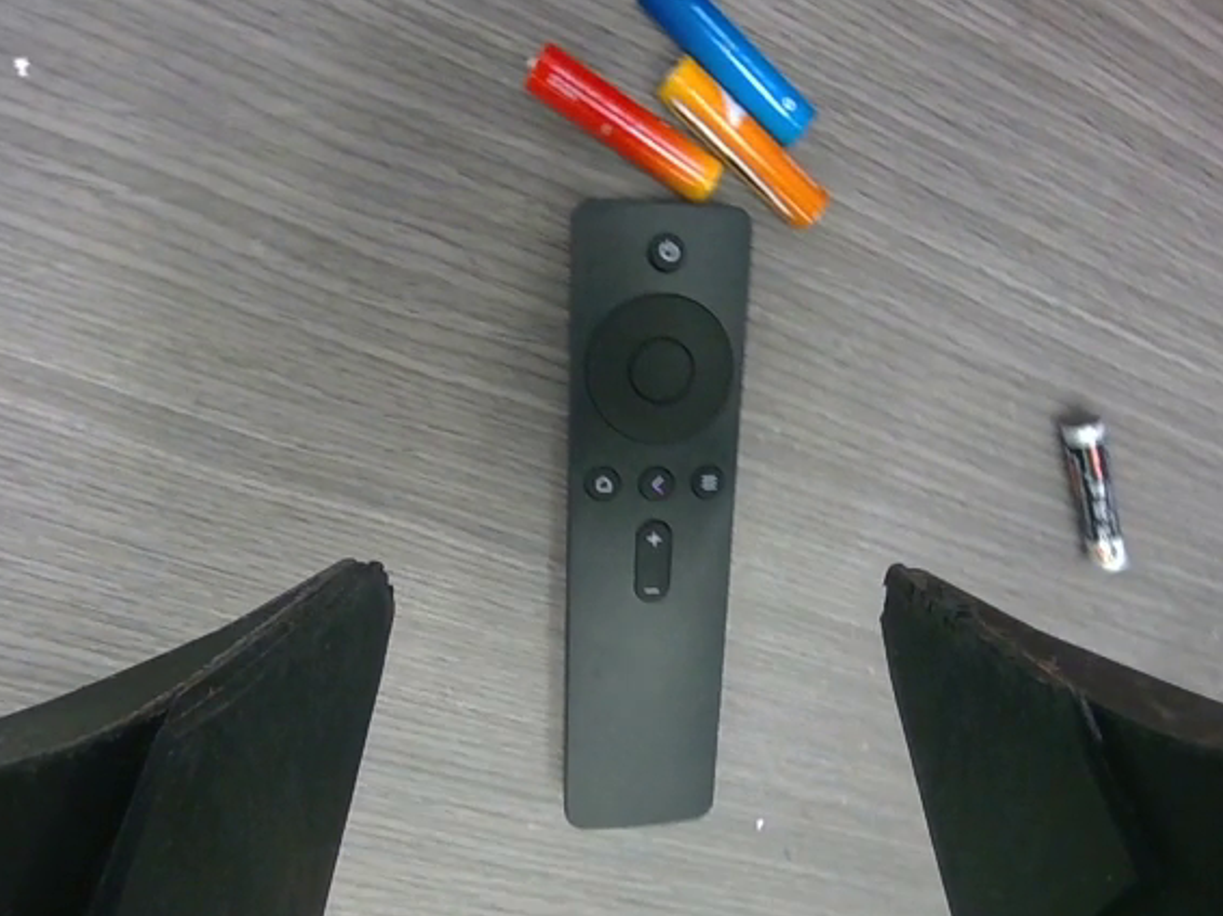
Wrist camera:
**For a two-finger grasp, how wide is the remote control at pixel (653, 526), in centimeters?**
3.7

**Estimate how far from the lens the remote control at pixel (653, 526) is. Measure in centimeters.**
18.9

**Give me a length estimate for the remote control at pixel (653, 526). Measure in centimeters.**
14.8

